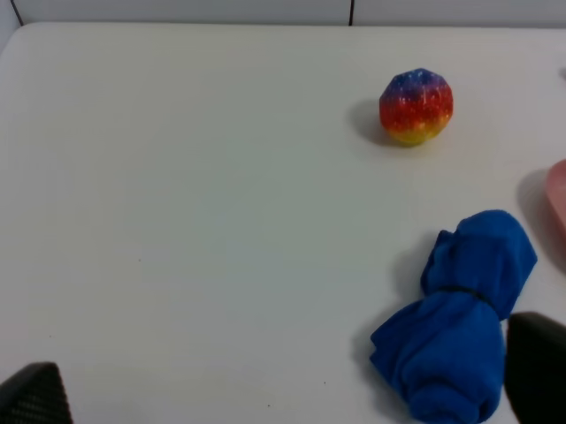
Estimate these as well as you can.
<question>Report the depth value at the point at (101,168). Measure in millimeters. Leave out the unit.</question>
<answer>522</answer>
<question>which is nearer, the point at (150,112) or the point at (188,223)</question>
<answer>point at (188,223)</answer>
<question>Judge whether the point at (340,166) lies more than 400 millimetres away from the camera.</question>
<answer>Yep.</answer>
